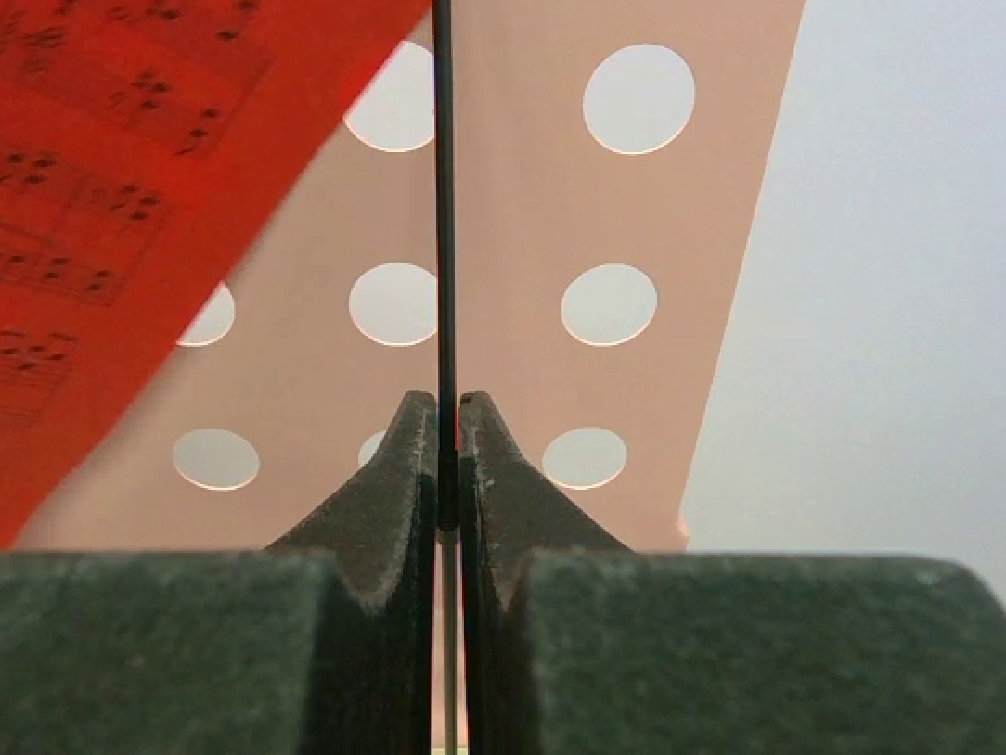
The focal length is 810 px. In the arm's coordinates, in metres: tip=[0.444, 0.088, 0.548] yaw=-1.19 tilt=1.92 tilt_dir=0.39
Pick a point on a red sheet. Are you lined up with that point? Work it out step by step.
Red sheet: at (8, 243)
Going straight down, the gripper lands at: (449, 405)
Gap right in the picture ~ -0.082 m
Gap up in the picture ~ 0.013 m
Picture right, in the arm's axes = (cos(yaw), sin(yaw)) = (cos(-1.19), sin(-1.19)) = (0.372, -0.928)
Picture up, in the arm's axes = (-sin(yaw), cos(yaw)) = (0.928, 0.372)
Move = gap right * picture right + gap up * picture up = -0.082 * (0.372, -0.928) + 0.013 * (0.928, 0.372) = (-0.018, 0.081) m
Target = tip + move = (0.444, 0.088) + (-0.018, 0.081) = (0.426, 0.169) m
Length of the move = sqrt((-0.018)**2 + 0.081**2) = 0.083 m
Lined up (within 0.02 m)? 0.083 >= 0.02, so no
